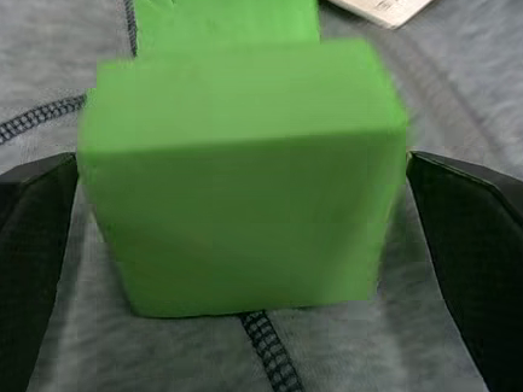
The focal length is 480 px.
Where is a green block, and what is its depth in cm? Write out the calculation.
Location: (243, 171)
Endpoints: (89, 194), (405, 164)
Span in the image = √((405 − 89)² + (194 − 164)²) = 317 px
Real span ≈ 4.8 cm
Distance from the camera = focal length × real span / span in the image = 480 × 4.8 / 317 = 7.3 cm
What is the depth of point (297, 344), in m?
0.089
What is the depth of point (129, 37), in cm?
14.5
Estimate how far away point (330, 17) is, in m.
0.147
